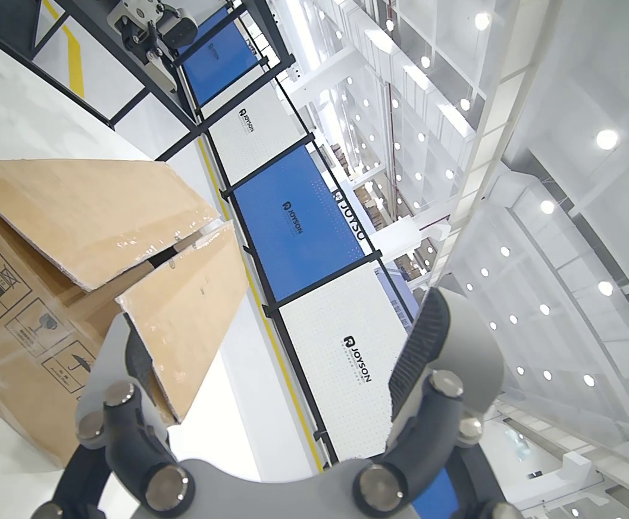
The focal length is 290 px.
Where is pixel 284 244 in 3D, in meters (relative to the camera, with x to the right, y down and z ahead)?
(-0.322, -0.095, 2.849)

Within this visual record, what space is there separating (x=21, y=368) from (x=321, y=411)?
2454mm

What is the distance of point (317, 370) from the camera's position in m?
2.432

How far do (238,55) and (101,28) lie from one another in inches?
125.99

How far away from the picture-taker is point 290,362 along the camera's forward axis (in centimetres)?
252.2

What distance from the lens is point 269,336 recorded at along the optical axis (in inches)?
95.05

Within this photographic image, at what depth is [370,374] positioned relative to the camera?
2307mm

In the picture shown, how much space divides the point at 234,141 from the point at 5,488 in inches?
133.73

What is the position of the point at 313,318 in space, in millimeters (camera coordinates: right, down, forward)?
(-26, 574, 2575)

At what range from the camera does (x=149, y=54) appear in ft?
1.241

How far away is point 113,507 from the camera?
0.901 feet

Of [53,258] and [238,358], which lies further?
[238,358]

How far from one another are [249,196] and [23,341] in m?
3.001

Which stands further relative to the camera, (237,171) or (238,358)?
(237,171)

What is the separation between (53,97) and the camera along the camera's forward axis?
0.512m

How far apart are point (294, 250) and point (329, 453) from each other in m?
1.757

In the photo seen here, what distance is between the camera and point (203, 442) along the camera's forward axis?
1.433 ft

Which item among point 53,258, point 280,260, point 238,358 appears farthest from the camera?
point 280,260

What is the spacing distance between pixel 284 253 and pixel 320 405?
139.5cm

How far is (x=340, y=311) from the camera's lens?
2.524m

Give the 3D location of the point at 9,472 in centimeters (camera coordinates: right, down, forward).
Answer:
(-28.0, 19.6, 20.9)

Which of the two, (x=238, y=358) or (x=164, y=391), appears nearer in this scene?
(x=164, y=391)

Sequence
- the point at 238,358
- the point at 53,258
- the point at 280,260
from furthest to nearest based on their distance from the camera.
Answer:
the point at 280,260 → the point at 238,358 → the point at 53,258
